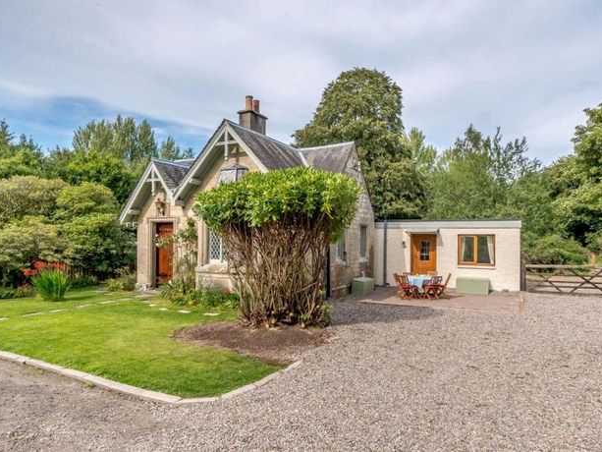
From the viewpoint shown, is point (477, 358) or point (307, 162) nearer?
point (477, 358)

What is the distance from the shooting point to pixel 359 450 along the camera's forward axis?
3.82 metres

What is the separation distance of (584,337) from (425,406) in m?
5.84

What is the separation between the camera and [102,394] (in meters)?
5.45

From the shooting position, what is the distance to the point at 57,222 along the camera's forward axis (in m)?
19.1

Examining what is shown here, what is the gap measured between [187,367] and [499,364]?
5.21 metres

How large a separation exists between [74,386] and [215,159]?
978cm

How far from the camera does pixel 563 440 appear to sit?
3.98 m

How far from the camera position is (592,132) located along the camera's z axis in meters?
24.3

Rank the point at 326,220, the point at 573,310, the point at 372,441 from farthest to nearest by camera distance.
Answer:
the point at 573,310 > the point at 326,220 > the point at 372,441

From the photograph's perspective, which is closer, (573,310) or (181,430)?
(181,430)

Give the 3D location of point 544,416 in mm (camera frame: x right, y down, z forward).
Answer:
(2871, 2236, 4552)

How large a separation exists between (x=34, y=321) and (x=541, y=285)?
19248 millimetres

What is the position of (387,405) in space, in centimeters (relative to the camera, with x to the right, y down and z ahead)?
(108, 223, 486)

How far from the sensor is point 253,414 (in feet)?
15.2

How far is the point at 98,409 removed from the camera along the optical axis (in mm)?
4964

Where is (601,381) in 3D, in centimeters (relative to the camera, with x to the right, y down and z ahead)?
(447, 231, 572)

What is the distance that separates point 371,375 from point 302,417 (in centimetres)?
174

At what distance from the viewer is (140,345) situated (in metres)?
7.70

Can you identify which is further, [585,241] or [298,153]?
[585,241]

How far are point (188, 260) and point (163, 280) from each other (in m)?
2.58

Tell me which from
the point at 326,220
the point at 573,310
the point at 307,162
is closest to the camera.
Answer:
the point at 326,220

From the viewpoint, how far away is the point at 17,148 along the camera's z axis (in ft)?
111
